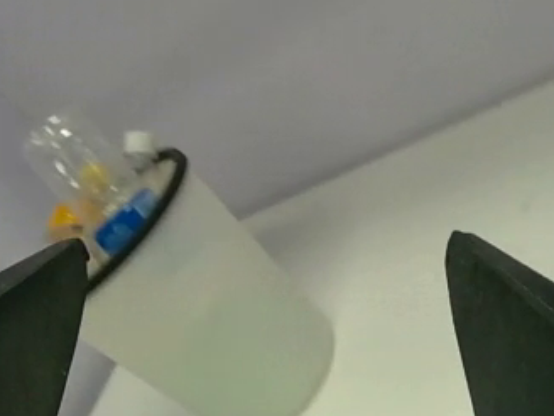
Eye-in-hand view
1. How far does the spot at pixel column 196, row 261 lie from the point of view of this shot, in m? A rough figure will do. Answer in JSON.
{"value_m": 0.56}
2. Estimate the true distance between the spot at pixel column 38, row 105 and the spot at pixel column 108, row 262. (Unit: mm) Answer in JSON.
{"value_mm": 619}
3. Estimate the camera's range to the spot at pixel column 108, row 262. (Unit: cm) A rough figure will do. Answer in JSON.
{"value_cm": 53}
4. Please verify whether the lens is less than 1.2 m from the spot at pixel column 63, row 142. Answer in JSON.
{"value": true}
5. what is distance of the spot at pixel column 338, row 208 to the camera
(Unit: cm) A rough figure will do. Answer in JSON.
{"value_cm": 87}
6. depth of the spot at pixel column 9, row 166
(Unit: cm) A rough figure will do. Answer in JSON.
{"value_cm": 100}
